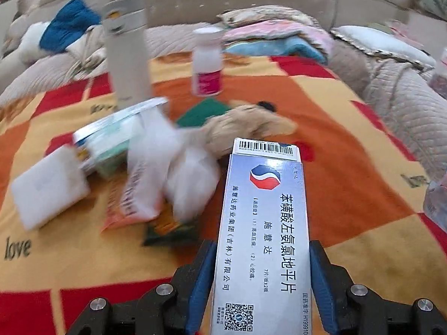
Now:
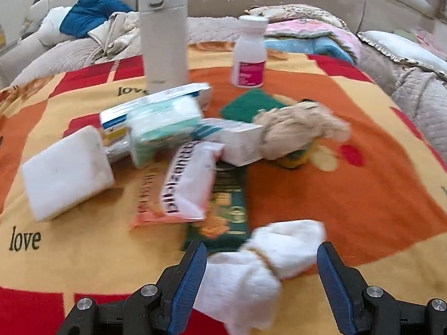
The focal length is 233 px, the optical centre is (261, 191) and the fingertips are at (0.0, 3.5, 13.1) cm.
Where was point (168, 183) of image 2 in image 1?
[127, 189]
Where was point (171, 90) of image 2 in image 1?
[134, 107]
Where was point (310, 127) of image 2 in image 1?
[246, 123]
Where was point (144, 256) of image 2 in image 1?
[114, 254]
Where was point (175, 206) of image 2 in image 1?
[131, 208]
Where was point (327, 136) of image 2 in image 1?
[267, 131]
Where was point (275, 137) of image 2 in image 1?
[217, 135]
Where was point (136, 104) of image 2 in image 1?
[104, 122]
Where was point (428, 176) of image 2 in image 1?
[386, 165]
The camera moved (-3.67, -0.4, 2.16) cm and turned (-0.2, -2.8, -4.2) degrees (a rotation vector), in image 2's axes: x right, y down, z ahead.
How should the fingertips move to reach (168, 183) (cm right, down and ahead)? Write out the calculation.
Match in image 1: (127, 189)
Lens distortion: too large to triangulate
Estimated depth ≈ 15.1 cm
Right of the camera ≈ -6.4 cm
Down from the camera ≈ -0.6 cm
Offset = (right, down, depth) - fingertips = (-6.4, -0.6, 15.1) - (0.0, 3.5, 13.1) = (-6.4, -4.1, 2.0) cm
Between the fingers? no
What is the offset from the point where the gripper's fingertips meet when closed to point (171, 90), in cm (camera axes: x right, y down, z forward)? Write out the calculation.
Match in image 1: (134, 107)
Lens distortion: too large to triangulate
Estimated depth ≈ 21.9 cm
Right of the camera ≈ -9.6 cm
Down from the camera ≈ -10.7 cm
Offset = (right, down, depth) - fingertips = (-9.6, -10.7, 21.9) - (0.0, 3.5, 13.1) = (-9.6, -14.2, 8.8) cm
Between the fingers? no
